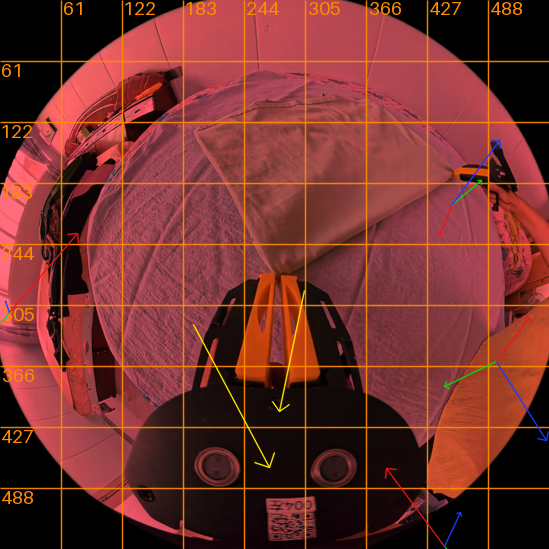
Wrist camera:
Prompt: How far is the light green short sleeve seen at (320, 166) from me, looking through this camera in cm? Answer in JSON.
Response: {"estimate_cm": 18.5}

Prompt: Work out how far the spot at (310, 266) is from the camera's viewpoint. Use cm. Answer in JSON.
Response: {"estimate_cm": 17.0}

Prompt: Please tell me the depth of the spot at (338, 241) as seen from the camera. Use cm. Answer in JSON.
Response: {"estimate_cm": 16.5}

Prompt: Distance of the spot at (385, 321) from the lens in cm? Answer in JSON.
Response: {"estimate_cm": 15.9}

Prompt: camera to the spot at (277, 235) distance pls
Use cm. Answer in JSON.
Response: {"estimate_cm": 15.6}

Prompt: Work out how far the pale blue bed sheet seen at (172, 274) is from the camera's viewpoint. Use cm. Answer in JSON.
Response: {"estimate_cm": 17.2}

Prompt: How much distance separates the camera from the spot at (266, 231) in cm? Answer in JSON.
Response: {"estimate_cm": 15.5}

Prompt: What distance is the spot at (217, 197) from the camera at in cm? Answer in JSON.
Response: {"estimate_cm": 19.0}

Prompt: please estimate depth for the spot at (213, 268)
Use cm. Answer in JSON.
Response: {"estimate_cm": 17.3}

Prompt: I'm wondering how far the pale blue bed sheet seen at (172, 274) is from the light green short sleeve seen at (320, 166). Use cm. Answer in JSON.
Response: {"estimate_cm": 23.9}

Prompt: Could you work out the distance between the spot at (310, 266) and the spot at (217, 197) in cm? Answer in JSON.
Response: {"estimate_cm": 15.1}

